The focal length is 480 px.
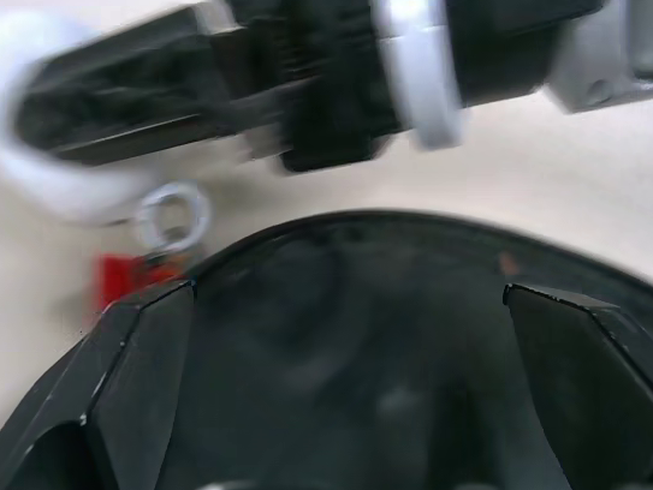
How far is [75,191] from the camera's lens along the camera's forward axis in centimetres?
13.4

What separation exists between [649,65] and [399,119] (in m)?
0.053

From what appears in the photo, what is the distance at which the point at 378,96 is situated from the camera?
0.109 m

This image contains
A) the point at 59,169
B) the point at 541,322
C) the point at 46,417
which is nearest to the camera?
the point at 46,417

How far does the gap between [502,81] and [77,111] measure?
103mm

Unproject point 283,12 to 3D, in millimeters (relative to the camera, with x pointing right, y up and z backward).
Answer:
(-9, 50, -102)

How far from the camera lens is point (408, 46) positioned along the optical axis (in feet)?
0.334

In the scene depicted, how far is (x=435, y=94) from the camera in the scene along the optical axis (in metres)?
0.108

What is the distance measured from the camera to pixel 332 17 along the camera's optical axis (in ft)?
0.329

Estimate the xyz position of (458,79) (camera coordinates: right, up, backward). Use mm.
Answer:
(30, 38, -109)

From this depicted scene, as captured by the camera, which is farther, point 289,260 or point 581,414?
point 289,260

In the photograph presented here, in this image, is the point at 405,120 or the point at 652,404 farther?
the point at 405,120

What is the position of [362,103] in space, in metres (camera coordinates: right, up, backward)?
(0.008, 0.032, -0.110)

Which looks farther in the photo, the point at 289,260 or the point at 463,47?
the point at 289,260

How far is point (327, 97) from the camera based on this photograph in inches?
4.31

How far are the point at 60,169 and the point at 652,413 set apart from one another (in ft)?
0.471

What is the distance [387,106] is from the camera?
0.362ft

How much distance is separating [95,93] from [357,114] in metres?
0.064

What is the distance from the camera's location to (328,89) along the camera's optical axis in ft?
0.355

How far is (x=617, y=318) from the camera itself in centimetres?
7.6

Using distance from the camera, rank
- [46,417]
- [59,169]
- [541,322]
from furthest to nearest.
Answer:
1. [59,169]
2. [541,322]
3. [46,417]

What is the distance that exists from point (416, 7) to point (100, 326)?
8.5 centimetres
